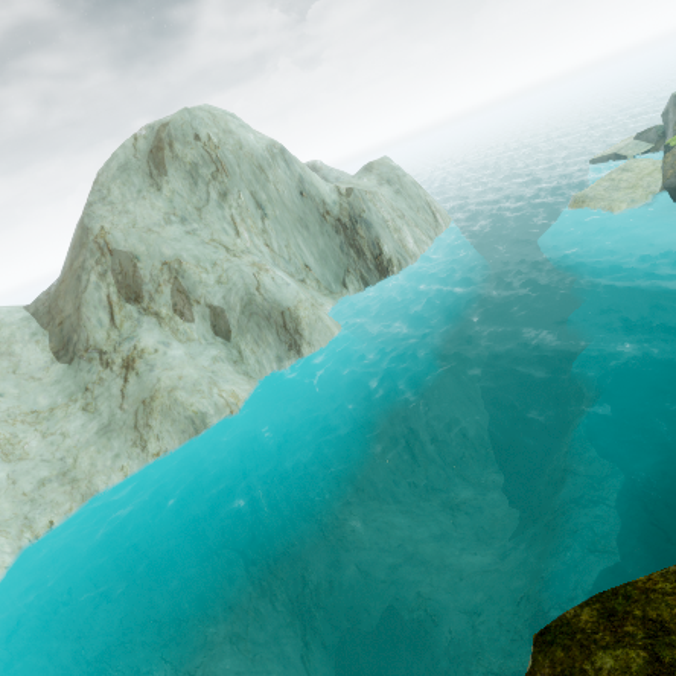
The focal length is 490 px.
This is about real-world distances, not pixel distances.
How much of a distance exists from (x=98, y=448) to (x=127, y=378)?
2.99 meters

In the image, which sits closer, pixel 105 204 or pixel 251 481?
pixel 251 481

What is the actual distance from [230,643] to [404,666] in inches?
210

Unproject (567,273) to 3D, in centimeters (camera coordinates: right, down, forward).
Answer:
(1457, -434, 3209)

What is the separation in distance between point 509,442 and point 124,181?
2460cm

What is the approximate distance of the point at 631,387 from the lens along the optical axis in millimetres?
19113

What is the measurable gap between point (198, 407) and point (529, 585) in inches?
487

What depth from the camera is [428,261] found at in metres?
31.6

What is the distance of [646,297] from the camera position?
24.7 meters

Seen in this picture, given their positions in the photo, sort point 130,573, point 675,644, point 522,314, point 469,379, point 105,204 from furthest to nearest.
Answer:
point 522,314 > point 469,379 > point 105,204 > point 130,573 > point 675,644

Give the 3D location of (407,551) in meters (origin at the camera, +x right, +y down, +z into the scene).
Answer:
(2.35, 7.40, 18.36)

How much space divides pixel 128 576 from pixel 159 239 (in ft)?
47.7

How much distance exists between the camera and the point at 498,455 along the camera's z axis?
25.8 metres

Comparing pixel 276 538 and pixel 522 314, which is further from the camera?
pixel 522 314

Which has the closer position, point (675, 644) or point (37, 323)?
point (675, 644)

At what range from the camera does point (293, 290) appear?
2366 cm

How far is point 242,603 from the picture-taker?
17080mm

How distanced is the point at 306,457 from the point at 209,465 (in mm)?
3758

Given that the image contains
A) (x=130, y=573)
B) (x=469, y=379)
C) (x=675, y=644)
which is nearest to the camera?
(x=675, y=644)

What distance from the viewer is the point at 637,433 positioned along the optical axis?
670 inches

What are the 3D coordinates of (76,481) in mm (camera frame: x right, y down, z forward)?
(-9400, 5067, 17498)

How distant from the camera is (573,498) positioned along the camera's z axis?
16.0m

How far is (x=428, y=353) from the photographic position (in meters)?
26.8
